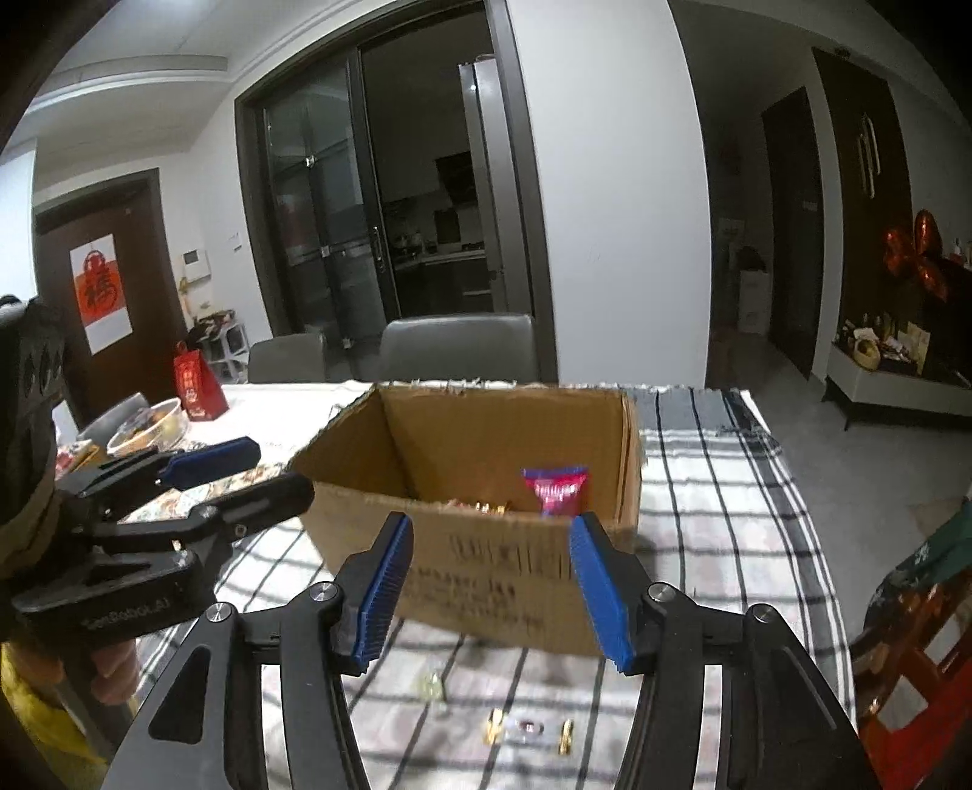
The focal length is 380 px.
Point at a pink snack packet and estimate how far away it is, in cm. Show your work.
Pixel: (557, 487)
Edge pixels: (534, 492), (588, 492)
Apparent span = 588 - 534 = 54 px
Real span ≈ 4.9 cm
Depth = focal length * real span / apparent span = 380 * 4.9 / 54 = 34.5 cm
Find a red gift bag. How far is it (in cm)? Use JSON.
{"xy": [197, 380], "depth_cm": 72.1}
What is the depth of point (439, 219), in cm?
340.5
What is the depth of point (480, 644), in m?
0.257
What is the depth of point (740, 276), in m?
2.527
